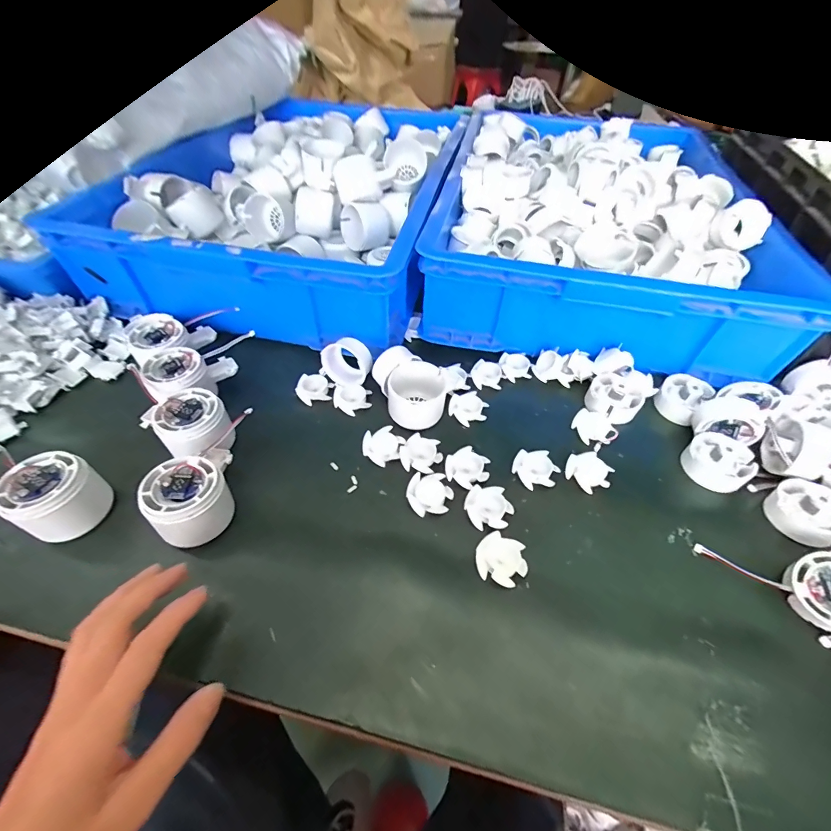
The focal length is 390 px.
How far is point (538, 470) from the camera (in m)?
0.366
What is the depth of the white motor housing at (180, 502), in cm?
31.8
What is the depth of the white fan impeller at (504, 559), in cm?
31.7
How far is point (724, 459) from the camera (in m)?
0.366
